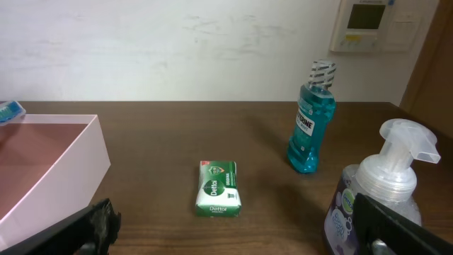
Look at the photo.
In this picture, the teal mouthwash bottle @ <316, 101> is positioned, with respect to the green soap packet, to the right.
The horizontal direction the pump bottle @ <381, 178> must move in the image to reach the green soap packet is left.
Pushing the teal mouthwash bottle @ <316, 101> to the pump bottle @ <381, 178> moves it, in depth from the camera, closer
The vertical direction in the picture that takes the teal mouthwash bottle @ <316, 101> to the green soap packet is down.
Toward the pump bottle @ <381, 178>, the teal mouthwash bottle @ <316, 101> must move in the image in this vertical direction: down.
